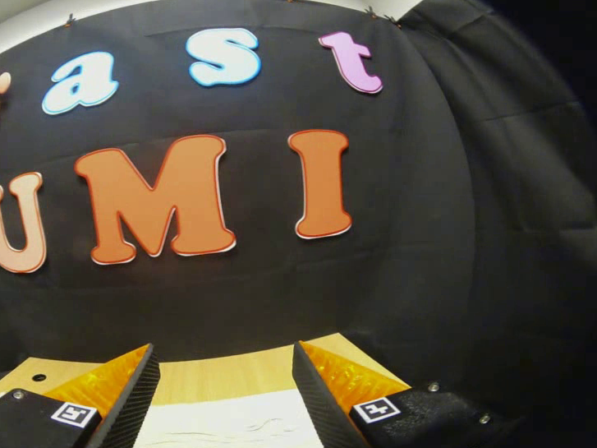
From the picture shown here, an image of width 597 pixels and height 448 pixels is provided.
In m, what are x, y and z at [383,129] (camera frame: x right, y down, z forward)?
(0.292, -0.332, 0.766)

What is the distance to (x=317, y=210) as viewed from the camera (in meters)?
0.707

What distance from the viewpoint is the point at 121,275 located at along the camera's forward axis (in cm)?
52.4

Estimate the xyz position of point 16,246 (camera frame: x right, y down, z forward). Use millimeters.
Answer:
(-726, 60, 385)

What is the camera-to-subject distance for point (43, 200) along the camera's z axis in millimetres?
409

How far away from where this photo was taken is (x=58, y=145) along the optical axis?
1.330 ft

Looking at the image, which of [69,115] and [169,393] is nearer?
[69,115]

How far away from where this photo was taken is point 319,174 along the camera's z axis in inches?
27.23

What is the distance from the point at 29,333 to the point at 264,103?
1052mm

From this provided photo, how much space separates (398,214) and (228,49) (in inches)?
29.01

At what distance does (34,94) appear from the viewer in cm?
33.9

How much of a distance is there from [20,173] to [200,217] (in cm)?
51.9

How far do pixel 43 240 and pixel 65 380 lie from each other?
0.489 metres

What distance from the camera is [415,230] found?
79.7 centimetres

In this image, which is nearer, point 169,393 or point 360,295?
point 169,393

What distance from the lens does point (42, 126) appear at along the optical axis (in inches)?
14.69

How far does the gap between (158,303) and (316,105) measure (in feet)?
2.415

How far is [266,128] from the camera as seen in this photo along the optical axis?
0.613m

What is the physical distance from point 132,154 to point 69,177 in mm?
177

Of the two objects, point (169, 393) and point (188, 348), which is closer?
point (169, 393)

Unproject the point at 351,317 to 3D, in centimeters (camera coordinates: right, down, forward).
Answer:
(20.3, 35.7, 85.4)
